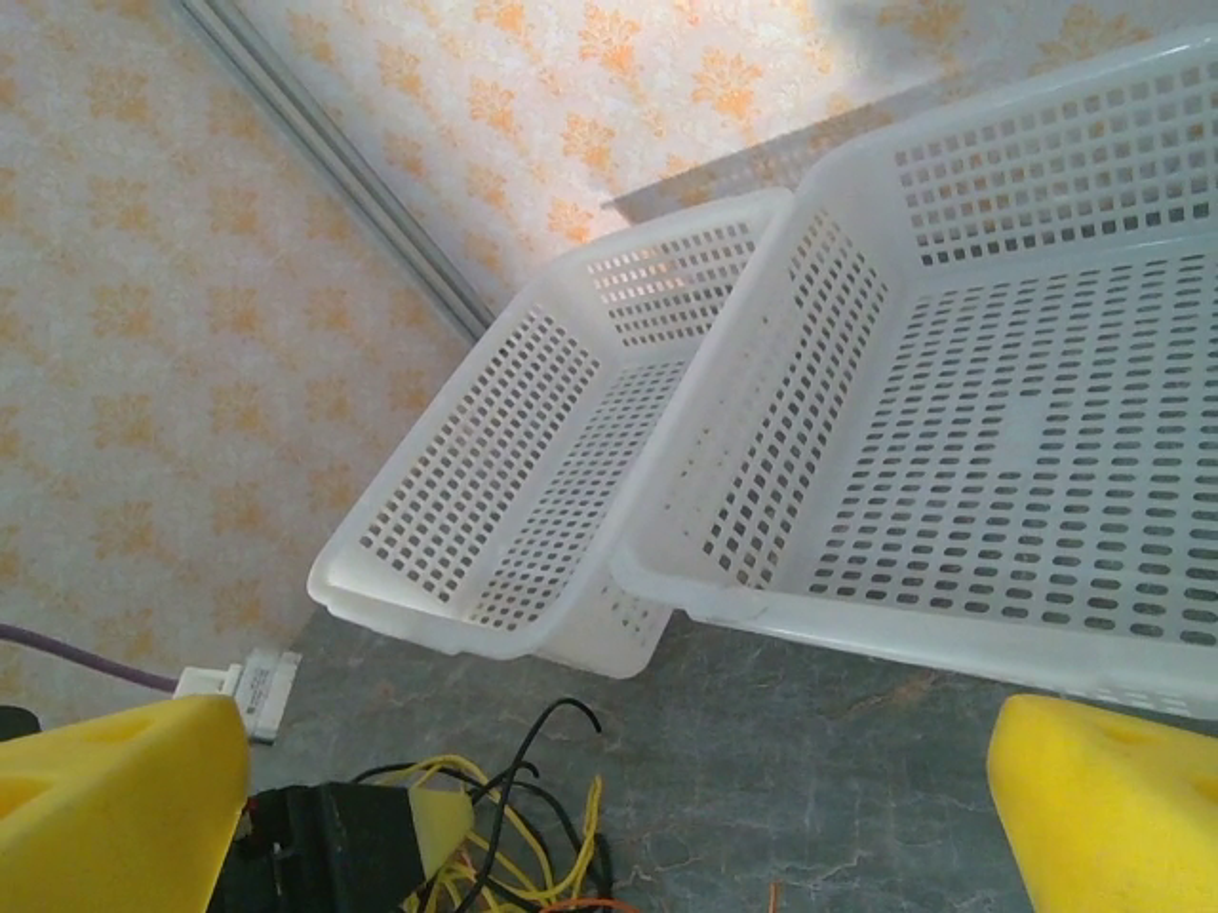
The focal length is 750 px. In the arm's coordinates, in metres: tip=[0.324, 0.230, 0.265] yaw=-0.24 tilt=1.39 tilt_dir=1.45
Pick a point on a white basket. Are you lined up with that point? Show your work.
White basket: at (937, 447)
Going straight down, the gripper lands: below the image
Gap right in the image ≈ 0.057 m
Gap up in the image ≈ 0.268 m
Image right, in the arm's axes = (cos(yaw), sin(yaw)) = (cos(-0.24), sin(-0.24)) = (0.971, -0.238)
Image up, in the arm's axes = (-sin(yaw), cos(yaw)) = (0.238, 0.971)
Move = gap right · image right + gap up · image up = 0.057 · (0.971, -0.238) + 0.268 · (0.238, 0.971) = (0.119, 0.247) m
Goal = tip + move = (0.324, 0.230) + (0.119, 0.247) = (0.443, 0.477) m
Distance to move = √(0.119² + 0.247²) = 0.274 m
Lined up (within 0.02 m)? 0.274 ≥ 0.02, so no
